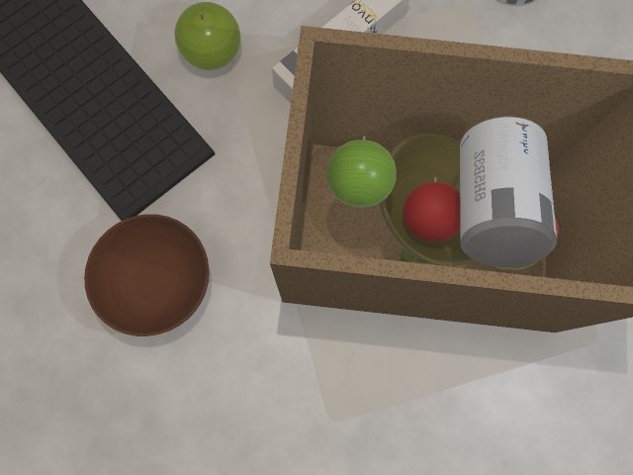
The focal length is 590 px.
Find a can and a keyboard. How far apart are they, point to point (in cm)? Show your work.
Can: pixel (505, 193), depth ≈ 46.1 cm
Keyboard: pixel (97, 102), depth ≈ 69.4 cm
Offset across the image ≈ 42.1 cm
Depth offset = 69.4 - 46.1 = 23.3 cm
Straight-line distance = √(offset across the image² + depth offset²) = √(42.1² + 23.3²) = 48.1 cm
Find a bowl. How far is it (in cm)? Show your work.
Position in the image: (146, 275)
Opposite edges: (102, 320), (191, 231)
Apparent size = √((191 - 102)² + (320 - 231)²) = 126 px
True size ≈ 12.7 cm
Depth = focal length × true size / apparent size = 590 × 12.7 / 126 = 59.5 cm
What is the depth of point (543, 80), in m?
0.505
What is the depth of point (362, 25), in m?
0.686
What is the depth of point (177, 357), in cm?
64.0
